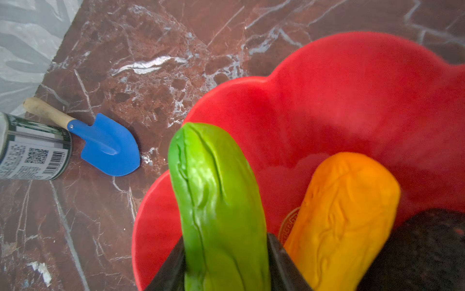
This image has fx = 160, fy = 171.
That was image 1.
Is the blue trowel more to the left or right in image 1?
Left.

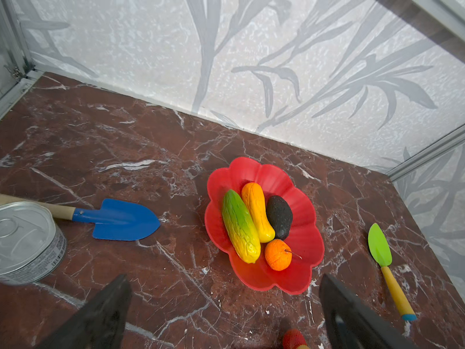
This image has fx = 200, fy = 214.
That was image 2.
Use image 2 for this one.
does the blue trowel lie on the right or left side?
Left.

